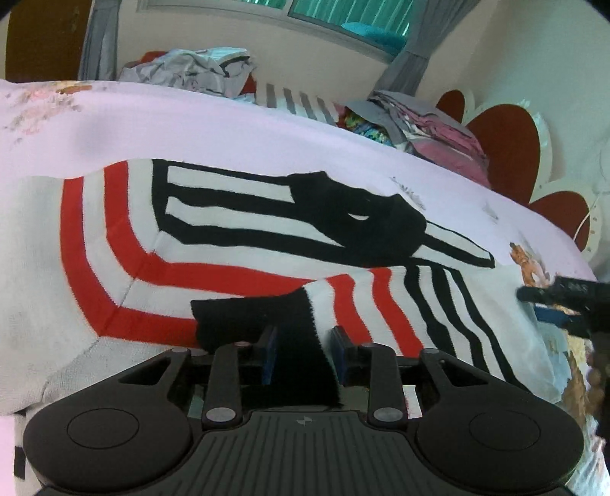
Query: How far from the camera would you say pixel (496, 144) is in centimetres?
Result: About 109.7cm from the camera.
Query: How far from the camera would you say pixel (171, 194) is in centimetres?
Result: About 19.4cm from the camera.
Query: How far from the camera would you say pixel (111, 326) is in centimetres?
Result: About 12.3cm from the camera.
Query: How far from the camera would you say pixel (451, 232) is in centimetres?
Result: About 31.2cm from the camera.
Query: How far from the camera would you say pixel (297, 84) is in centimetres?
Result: About 143.5cm from the camera.
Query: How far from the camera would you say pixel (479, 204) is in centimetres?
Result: About 44.0cm from the camera.
